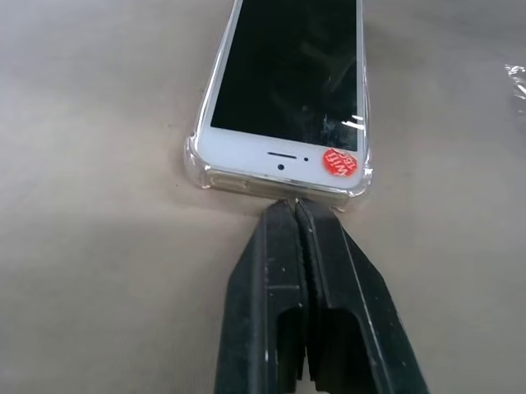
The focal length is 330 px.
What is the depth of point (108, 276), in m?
0.089
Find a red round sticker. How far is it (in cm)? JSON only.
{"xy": [340, 162], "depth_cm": 10.5}
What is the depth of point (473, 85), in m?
0.137
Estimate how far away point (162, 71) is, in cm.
12.3
